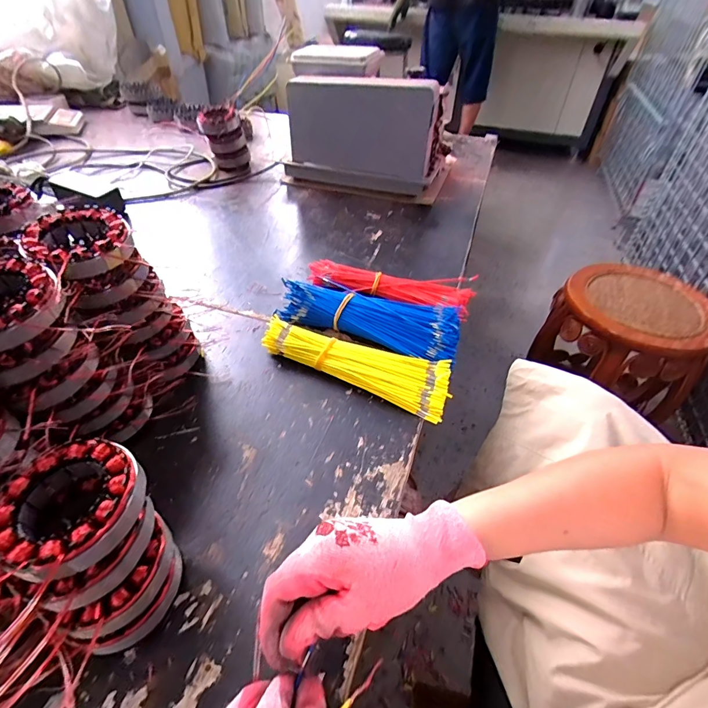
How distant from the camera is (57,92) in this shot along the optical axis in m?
1.217

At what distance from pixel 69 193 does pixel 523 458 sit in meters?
0.904

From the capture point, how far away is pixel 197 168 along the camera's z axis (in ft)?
3.134

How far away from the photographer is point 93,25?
51.87 inches

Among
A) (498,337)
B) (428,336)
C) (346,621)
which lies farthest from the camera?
(498,337)

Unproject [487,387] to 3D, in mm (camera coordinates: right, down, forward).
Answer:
(394, 100, 1181)

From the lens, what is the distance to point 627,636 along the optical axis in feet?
1.151

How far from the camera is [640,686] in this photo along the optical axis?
0.339m

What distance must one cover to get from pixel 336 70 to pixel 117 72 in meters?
1.129

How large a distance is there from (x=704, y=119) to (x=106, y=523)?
1.605 m

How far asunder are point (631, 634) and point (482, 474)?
0.214m

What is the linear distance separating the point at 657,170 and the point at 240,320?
5.756 feet

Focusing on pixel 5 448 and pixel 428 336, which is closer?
pixel 5 448

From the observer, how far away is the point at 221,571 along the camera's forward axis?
34.1 centimetres

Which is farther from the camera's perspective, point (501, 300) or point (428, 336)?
point (501, 300)

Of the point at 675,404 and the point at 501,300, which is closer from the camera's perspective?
the point at 675,404

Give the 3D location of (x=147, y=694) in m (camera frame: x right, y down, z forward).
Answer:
(-0.146, 0.241, 0.282)

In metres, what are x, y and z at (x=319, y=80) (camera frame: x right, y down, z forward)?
(-0.066, -0.520, 0.760)

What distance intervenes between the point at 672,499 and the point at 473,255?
1297mm

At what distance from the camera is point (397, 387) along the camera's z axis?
0.459m

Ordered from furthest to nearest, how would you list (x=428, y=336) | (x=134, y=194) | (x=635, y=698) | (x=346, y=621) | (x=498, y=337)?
1. (x=498, y=337)
2. (x=134, y=194)
3. (x=428, y=336)
4. (x=635, y=698)
5. (x=346, y=621)

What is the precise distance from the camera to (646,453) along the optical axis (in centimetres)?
32.1

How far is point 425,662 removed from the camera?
2.494 ft
